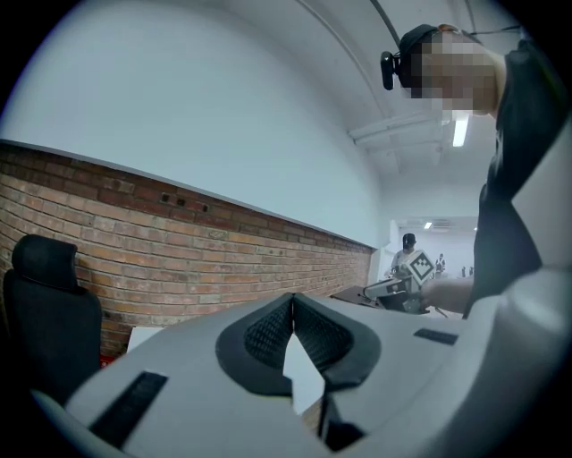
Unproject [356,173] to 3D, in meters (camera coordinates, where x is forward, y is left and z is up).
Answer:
(1.573, -0.893, 0.719)

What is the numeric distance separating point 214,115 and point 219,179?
32.3cm

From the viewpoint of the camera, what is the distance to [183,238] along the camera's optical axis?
0.546 meters

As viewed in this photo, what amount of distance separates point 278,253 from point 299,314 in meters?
0.847

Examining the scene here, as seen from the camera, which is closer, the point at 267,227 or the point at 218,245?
the point at 218,245

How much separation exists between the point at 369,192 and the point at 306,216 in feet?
5.536

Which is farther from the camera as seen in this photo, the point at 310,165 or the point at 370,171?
the point at 370,171

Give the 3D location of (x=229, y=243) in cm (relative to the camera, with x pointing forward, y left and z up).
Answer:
(70.1, 31.7, -8.4)

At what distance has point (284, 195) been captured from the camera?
77.6cm

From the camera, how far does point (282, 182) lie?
763mm

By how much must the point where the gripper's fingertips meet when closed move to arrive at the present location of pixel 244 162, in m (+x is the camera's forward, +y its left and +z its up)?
(0.491, 0.216, 0.374)

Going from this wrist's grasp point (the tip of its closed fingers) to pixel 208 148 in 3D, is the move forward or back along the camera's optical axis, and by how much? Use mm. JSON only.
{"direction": "forward", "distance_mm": 374}

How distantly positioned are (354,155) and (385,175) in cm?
176.6

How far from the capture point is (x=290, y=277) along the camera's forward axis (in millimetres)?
1014

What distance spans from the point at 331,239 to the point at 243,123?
1.260 meters

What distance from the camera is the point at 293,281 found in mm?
1034

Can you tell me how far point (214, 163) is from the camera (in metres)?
0.509

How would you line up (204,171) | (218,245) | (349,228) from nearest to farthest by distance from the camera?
(204,171) < (218,245) < (349,228)

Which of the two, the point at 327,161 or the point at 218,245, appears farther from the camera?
the point at 327,161

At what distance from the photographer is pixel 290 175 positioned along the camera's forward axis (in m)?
0.800

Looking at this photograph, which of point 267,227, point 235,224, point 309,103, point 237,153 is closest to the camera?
point 237,153

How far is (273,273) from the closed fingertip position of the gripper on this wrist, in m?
0.840

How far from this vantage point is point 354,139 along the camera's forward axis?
1.591 metres

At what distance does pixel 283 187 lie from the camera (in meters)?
0.769

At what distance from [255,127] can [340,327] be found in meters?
0.853

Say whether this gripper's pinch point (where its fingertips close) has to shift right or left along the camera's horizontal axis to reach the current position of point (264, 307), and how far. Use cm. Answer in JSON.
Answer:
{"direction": "left", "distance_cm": 2.4}

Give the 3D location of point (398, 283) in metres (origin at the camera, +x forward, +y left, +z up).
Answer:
(0.282, -0.291, -0.144)
